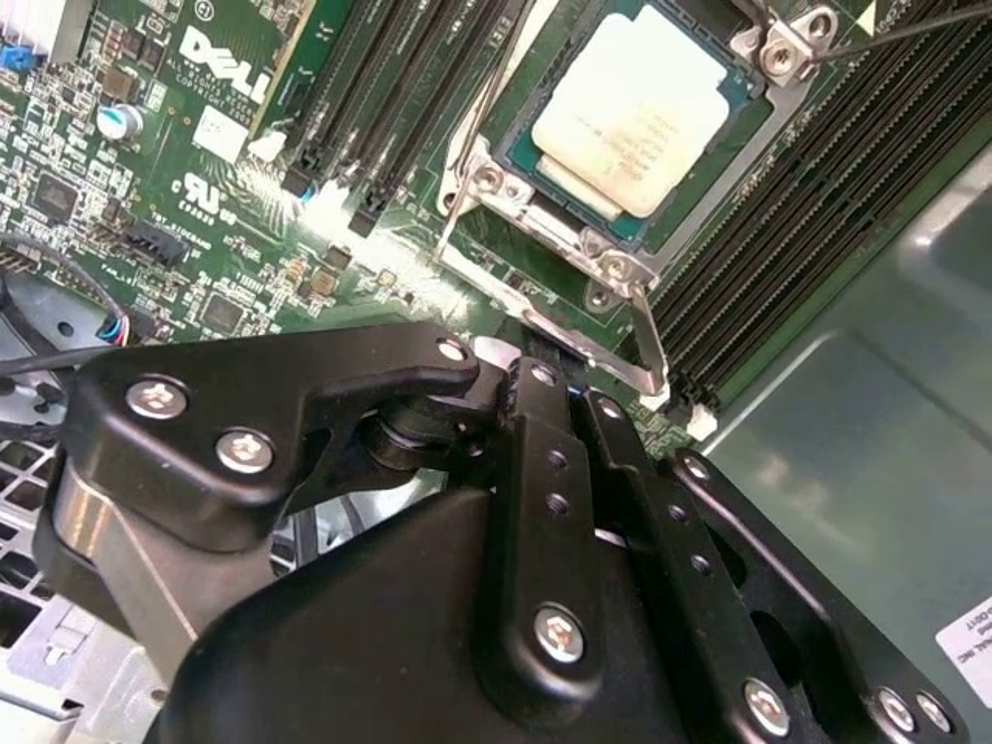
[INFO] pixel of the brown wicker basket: no brown wicker basket visible
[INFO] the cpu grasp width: 43 millimeters
